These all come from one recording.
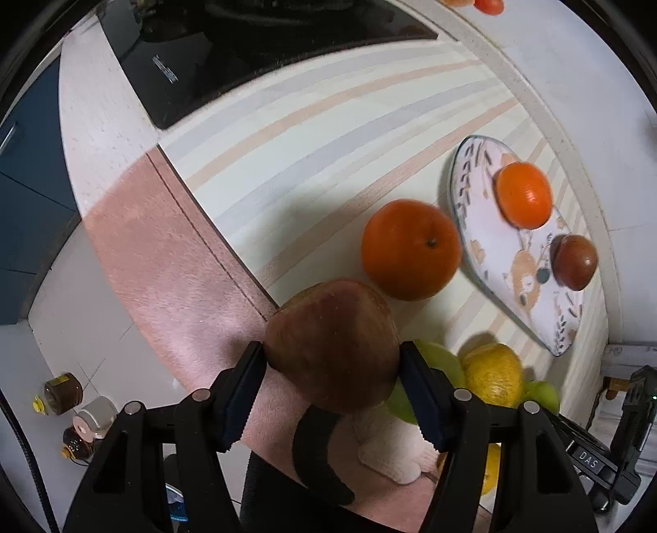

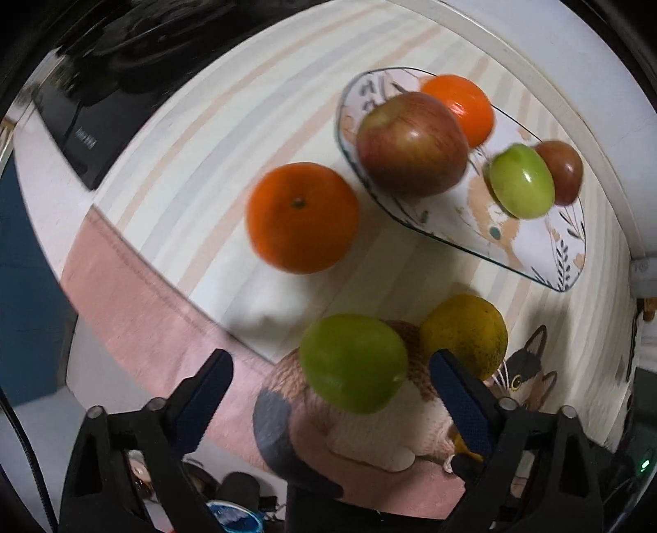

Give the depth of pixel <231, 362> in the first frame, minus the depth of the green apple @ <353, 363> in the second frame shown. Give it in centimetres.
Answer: 3.4
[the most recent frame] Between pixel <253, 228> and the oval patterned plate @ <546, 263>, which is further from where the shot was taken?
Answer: oval patterned plate @ <546, 263>
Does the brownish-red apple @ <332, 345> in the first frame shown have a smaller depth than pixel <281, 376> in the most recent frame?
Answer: Yes
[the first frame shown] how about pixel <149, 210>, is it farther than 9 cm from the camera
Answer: Yes
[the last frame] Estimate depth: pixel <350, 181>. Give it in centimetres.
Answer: 16.7
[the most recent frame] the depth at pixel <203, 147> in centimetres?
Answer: 15.8
